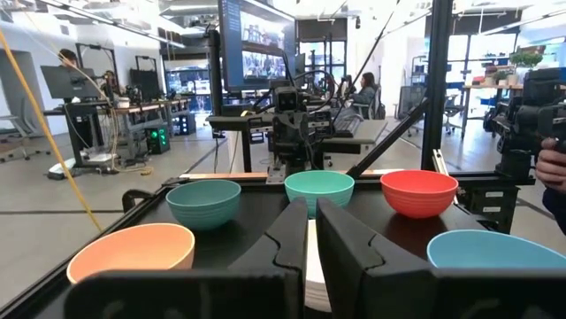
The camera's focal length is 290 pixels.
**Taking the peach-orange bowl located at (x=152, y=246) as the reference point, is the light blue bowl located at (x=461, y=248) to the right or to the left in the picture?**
right

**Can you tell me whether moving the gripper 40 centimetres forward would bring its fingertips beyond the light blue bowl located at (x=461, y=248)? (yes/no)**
yes

